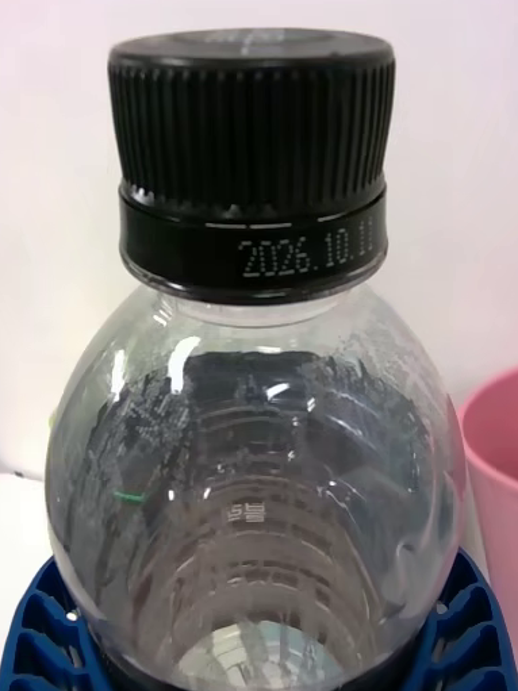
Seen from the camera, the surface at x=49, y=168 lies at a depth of 572mm.
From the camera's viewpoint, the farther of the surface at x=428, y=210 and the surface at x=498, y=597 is the surface at x=428, y=210.
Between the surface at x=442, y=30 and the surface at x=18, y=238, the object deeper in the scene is the surface at x=18, y=238.
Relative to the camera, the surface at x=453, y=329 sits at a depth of 379mm.
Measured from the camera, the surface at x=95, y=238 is 571mm away.
